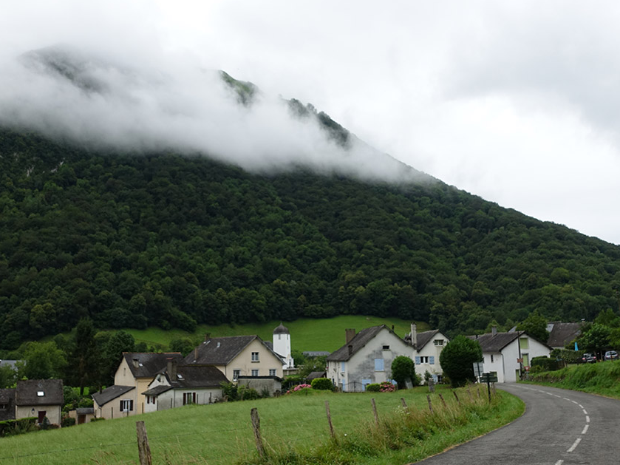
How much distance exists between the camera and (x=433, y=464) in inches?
488

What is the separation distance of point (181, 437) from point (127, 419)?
2488 cm

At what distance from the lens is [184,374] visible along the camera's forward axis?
59574 mm

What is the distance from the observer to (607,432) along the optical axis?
678 inches

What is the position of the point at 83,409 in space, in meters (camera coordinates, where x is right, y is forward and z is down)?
(-26.45, 63.98, 20.79)

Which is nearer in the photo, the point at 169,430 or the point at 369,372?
the point at 169,430

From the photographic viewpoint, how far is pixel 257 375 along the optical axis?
69682 millimetres

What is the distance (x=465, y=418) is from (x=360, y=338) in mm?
43394

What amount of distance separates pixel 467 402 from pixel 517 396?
14.0 metres

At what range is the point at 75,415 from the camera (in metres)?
62.1

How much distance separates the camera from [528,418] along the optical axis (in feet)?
74.1

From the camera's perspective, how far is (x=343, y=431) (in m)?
19.1

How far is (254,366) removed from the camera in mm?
69994

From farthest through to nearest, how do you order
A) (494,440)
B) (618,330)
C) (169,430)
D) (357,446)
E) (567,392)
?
(618,330)
(567,392)
(169,430)
(494,440)
(357,446)

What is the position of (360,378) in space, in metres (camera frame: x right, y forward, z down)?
(5.35, 60.31, 15.66)

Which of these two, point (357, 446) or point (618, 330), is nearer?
point (357, 446)

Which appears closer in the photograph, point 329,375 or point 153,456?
point 153,456

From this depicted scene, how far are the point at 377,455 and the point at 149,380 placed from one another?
182 feet

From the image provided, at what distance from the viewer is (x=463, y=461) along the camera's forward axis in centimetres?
1249

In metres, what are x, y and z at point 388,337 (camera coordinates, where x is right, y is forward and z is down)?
(8.53, 62.62, 11.63)

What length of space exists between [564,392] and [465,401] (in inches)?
773

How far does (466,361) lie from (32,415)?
4366 centimetres

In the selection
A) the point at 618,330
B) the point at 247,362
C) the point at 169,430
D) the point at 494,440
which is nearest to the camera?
the point at 494,440
